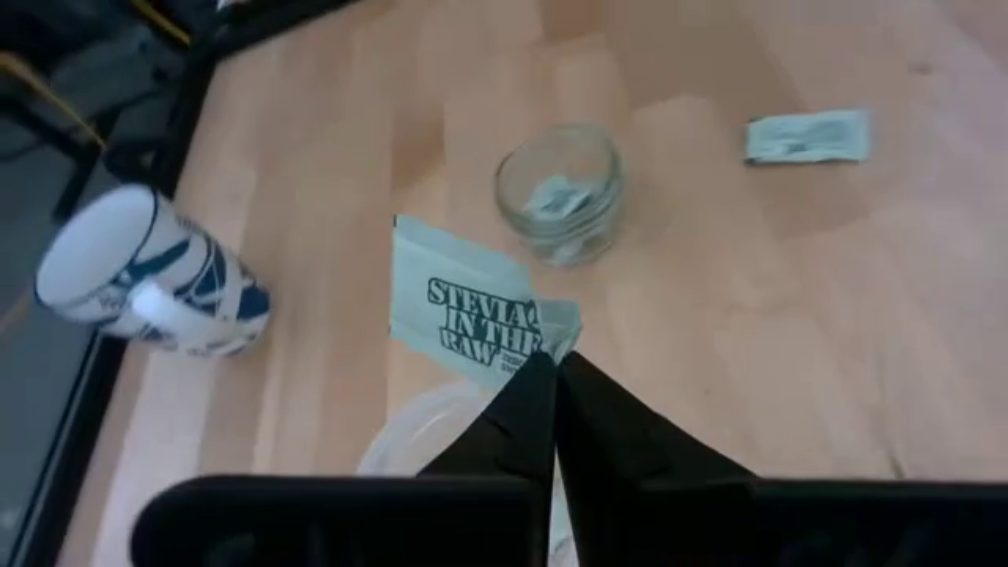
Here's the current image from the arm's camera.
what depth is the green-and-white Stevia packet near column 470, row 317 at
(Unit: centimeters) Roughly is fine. 11 centimeters
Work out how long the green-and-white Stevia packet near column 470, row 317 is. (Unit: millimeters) 43 millimeters
